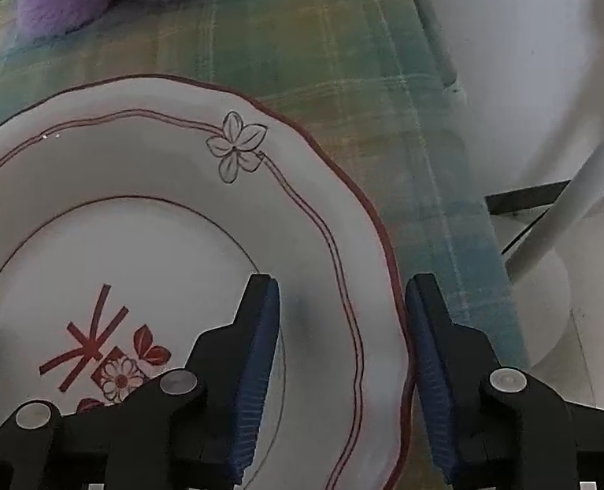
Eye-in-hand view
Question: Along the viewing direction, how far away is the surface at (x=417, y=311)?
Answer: 0.11 meters.

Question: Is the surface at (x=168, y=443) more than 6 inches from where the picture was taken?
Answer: No.

